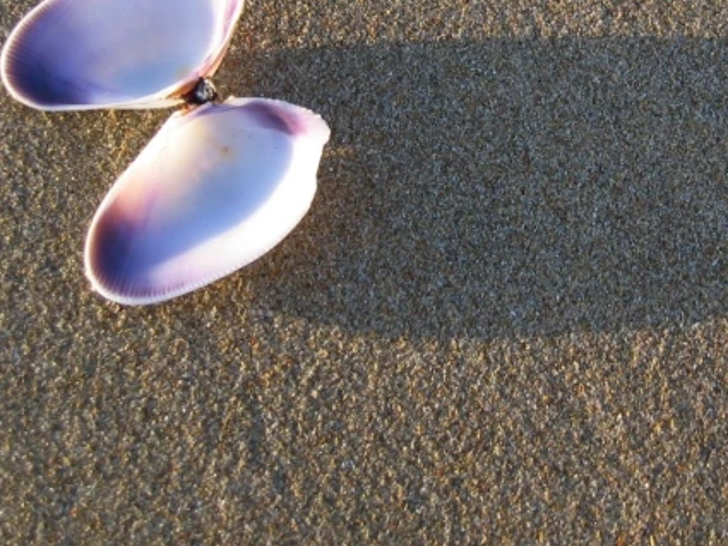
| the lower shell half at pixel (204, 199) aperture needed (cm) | 2 |
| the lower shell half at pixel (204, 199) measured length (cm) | 3 |
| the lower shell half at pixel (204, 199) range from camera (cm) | 17 |
